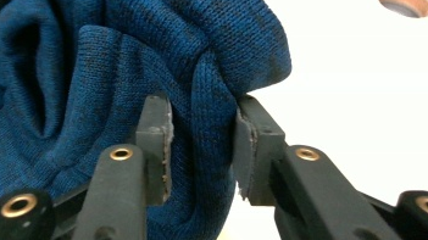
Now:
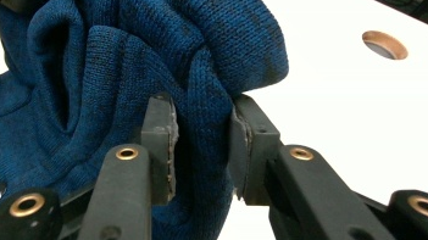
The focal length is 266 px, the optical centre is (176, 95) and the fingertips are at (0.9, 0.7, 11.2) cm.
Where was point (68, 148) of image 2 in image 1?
[53, 154]
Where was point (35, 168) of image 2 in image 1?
[19, 178]
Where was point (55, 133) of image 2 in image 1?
[33, 139]
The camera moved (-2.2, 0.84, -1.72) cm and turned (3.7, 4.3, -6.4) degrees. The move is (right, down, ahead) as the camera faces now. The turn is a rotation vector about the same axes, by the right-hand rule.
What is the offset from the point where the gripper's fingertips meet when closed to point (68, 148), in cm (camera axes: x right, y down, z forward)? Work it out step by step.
In image 1: (53, 154)
Lens distortion: small
Corrected for the turn = (53, 154) rotated by (-3.7, -4.3, 6.4) degrees = (18, 159)
Disparity in x = 18 - 68 = -50 px
Pixels from centre = 18 - 176 = -158 px
Depth = (focal length · move right - pixels from centre · move ahead) / disparity = (266 · (-2.2) - (-158) · (-1.72)) / (-50) = (-585.2 - 271.76) / (-50) = -856.96 / (-50) = 17.1 cm
Right of the camera = (x - centre x) · depth / focal length = (68 - 176) · 17.1 / 266 = -6.9 cm
Down from the camera = (y - centre y) · depth / focal length = (148 - 95) · 17.1 / 266 = 3.4 cm
Offset = (right, down, depth) - fingertips = (-6.9, 3.4, 17.1) - (0.9, 0.7, 11.2) = (-7.8, 2.7, 5.9) cm
Between the fingers? no
